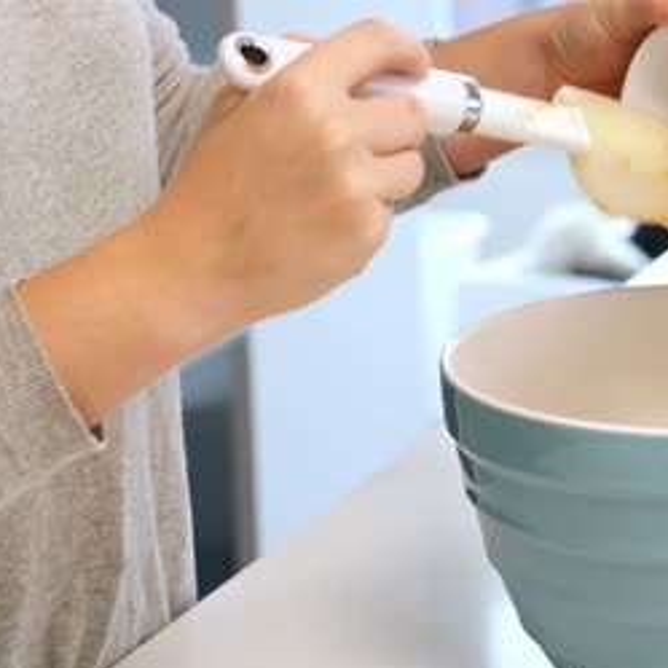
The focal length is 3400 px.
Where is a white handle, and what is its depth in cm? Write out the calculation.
Position in the image: (430, 92)
Endpoints: (221, 49), (588, 135)
Apparent size = √((588 − 221)² + (135 − 49)²) = 377 px
Actual size ≈ 17.3 cm
Depth = focal length × actual size / apparent size = 3400 × 17.3 / 377 = 156.0 cm
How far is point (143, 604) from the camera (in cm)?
201.0
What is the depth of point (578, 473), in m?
1.537
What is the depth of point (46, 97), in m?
1.917
